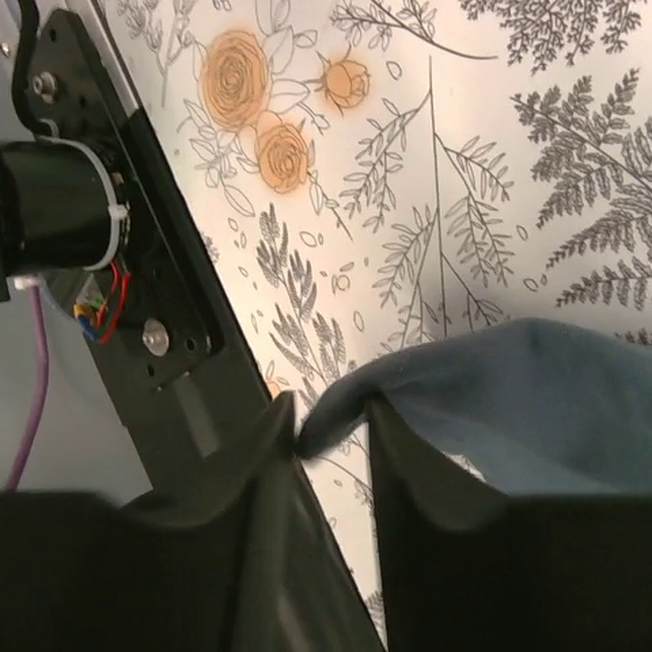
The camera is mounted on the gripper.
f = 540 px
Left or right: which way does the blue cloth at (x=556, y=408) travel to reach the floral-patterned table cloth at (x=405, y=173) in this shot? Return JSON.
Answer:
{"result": "left"}
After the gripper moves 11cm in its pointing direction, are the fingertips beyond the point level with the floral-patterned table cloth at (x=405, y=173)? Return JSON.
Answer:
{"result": true}
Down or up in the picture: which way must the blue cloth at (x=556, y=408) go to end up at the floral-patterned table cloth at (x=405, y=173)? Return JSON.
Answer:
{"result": "up"}
